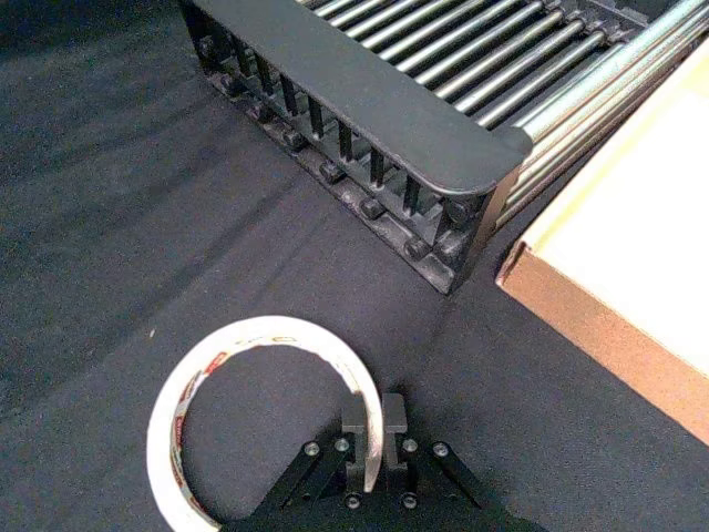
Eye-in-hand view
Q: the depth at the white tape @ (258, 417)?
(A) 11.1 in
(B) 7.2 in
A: B
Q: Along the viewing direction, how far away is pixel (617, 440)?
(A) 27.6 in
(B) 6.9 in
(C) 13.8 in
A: B
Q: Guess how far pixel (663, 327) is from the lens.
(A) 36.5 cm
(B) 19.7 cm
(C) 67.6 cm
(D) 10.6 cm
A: B
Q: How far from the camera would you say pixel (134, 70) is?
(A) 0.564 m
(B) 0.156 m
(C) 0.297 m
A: C
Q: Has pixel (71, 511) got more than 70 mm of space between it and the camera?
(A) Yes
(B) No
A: A
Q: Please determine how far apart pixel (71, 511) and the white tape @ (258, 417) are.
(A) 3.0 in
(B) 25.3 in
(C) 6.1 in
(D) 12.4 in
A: A
